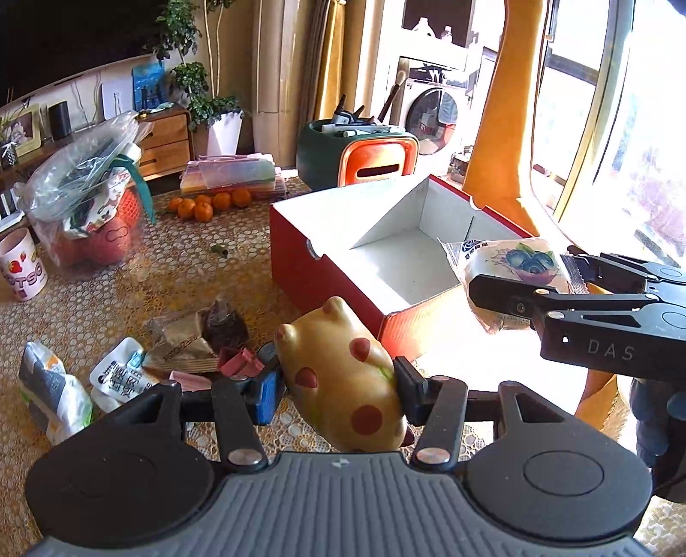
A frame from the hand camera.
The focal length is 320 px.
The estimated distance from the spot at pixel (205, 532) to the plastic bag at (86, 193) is 501 mm.
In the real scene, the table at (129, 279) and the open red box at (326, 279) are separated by 315 mm, point to point.
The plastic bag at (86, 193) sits 349 mm from the camera.
